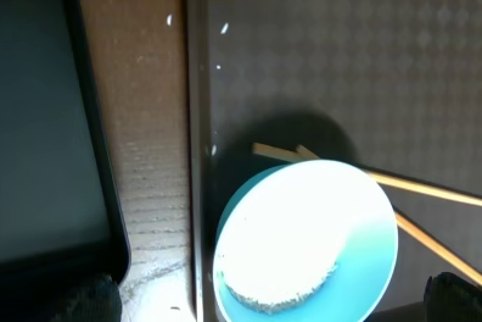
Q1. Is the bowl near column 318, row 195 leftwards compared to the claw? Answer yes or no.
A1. no

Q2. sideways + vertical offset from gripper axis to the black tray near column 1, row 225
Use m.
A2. left: 0.148 metres, then down: 0.057 metres

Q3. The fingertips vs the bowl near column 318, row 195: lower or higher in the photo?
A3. lower

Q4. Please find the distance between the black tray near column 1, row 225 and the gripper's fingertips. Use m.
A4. 0.190 metres

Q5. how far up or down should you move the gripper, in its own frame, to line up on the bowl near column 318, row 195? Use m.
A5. down: 0.073 metres

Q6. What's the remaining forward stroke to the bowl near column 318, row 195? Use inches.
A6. 6.3 inches

